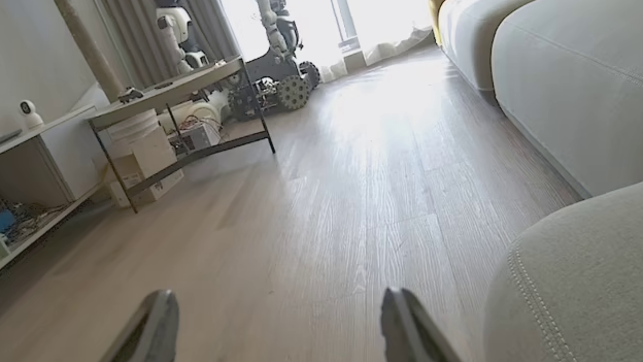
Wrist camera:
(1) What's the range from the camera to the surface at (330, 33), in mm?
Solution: The surface at (330, 33) has a depth from the camera of 3983 mm.
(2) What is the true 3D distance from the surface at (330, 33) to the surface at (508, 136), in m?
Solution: In the real scene, the surface at (330, 33) and the surface at (508, 136) are separated by 2.57 m, point to point.
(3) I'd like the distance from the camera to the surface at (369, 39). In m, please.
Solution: The surface at (369, 39) sits 3.97 m from the camera.
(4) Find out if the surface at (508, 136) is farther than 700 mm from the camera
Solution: Yes
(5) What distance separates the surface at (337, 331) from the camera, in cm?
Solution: The surface at (337, 331) sits 100 cm from the camera.
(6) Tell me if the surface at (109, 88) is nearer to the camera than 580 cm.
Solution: Yes
